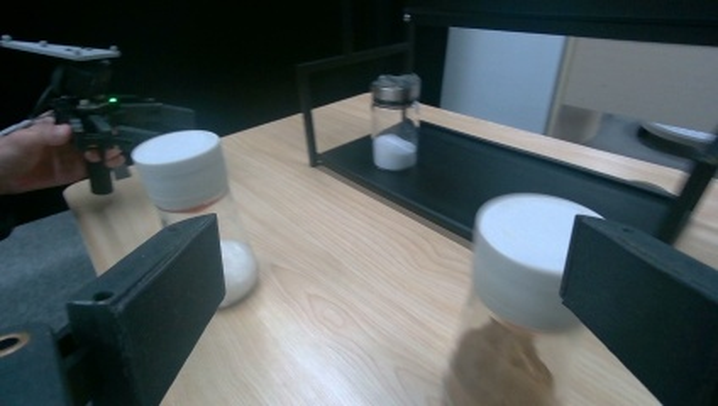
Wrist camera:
Operator: The spot at (590, 256) or the jar at (517, 312), which one's closer?
Robot: The spot at (590, 256).
Operator: Where along the depth axis is the spot at (579, 266), counting from the camera, in centimeters?
Robot: Approximately 9 cm.
Operator: What's the distance to the spot at (205, 21) from the camera position, in centimeters?
Robot: Approximately 97 cm.
Operator: Distance of the jar at (517, 312) relative to the spot at (629, 21), in centimeters?
Robot: Approximately 36 cm.
